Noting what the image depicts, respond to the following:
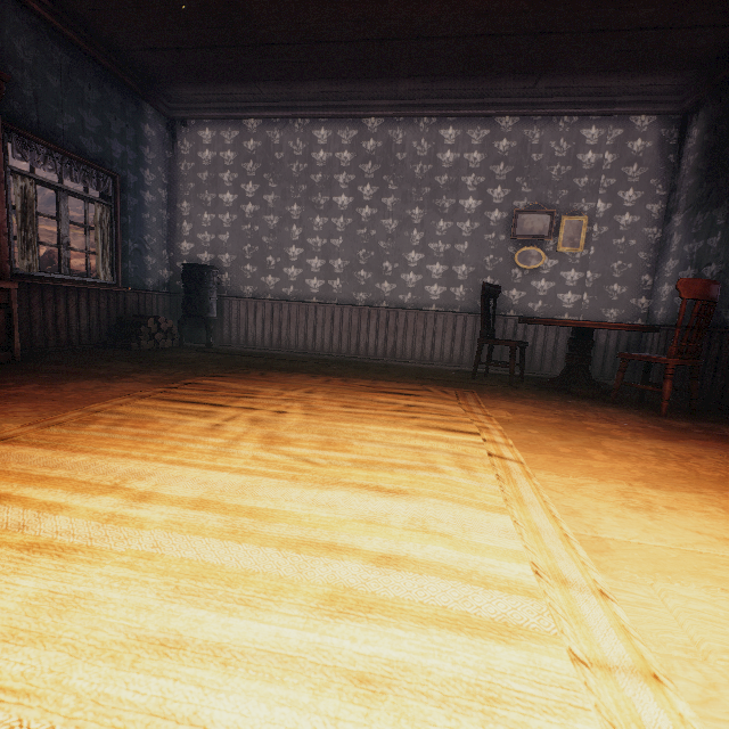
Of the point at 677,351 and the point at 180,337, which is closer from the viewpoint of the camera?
the point at 677,351

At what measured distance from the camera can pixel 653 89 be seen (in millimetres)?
4852

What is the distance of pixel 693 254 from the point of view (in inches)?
180

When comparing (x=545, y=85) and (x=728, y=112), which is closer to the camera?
(x=728, y=112)

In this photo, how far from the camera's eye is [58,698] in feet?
2.01

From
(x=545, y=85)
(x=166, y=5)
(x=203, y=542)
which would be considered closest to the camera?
(x=203, y=542)

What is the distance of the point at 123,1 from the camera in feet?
13.2

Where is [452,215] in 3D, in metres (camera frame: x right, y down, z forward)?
(1.37, -2.31, 5.66)

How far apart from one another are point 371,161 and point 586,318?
411cm

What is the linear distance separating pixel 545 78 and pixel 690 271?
3126 mm

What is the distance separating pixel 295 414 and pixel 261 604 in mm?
1590

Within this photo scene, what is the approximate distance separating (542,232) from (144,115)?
639 cm

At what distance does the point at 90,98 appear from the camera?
4.79 m

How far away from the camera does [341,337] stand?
20.2ft

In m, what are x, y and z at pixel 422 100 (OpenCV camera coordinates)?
(0.86, -3.94, 5.45)

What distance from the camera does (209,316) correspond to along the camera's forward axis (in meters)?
5.91

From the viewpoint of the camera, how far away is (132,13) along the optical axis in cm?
419

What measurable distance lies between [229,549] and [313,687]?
0.46 m

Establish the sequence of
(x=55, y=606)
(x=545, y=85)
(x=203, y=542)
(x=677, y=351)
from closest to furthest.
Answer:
(x=55, y=606)
(x=203, y=542)
(x=677, y=351)
(x=545, y=85)

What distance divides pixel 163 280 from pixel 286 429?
5.66m

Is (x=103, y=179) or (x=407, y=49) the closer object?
(x=407, y=49)

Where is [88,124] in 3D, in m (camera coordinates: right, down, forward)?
(-3.63, -3.15, 4.79)

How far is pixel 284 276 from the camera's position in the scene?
245 inches
